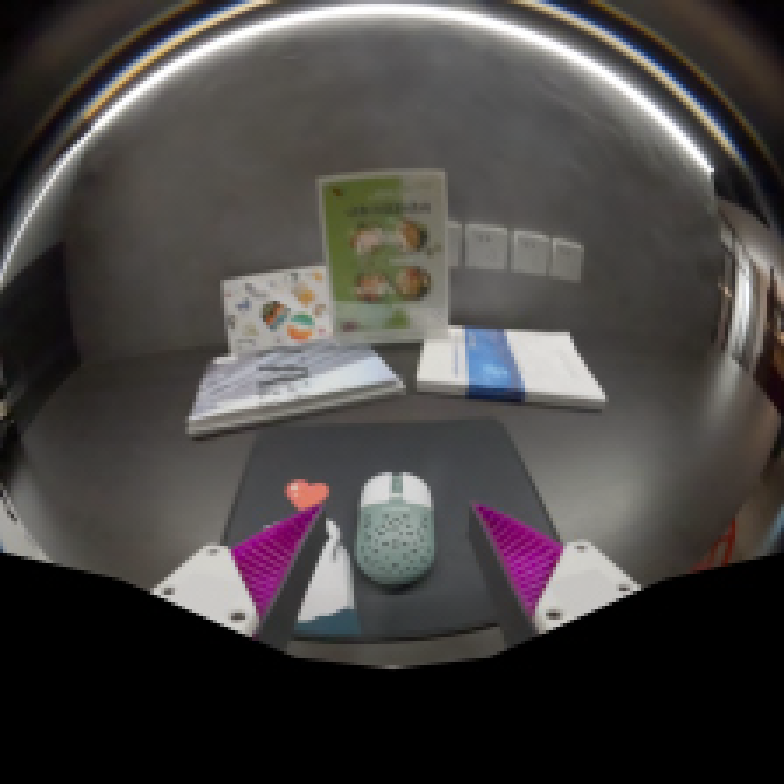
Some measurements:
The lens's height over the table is 23 cm.
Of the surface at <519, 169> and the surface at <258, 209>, the surface at <258, 209> is lower.
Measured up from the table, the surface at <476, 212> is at 27 cm.
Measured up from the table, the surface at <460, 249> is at 19 cm.
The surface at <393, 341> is 2 cm above the table.
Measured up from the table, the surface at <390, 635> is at 0 cm.
